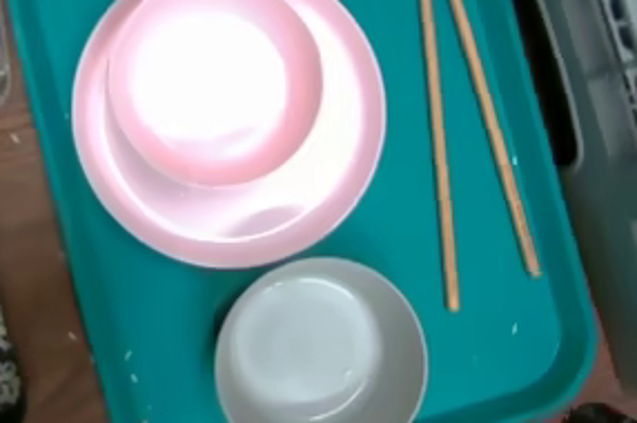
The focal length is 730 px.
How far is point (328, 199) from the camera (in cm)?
44.1
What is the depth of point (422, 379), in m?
0.41
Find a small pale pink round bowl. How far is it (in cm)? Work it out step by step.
Pixel: (217, 65)
Opposite edges: (110, 80), (321, 80)
Apparent size = 321 - 110 = 211 px
Real size: about 11.8 cm
Depth = focal length * real size / apparent size = 730 * 11.8 / 211 = 40.8 cm
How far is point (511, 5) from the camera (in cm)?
45.5
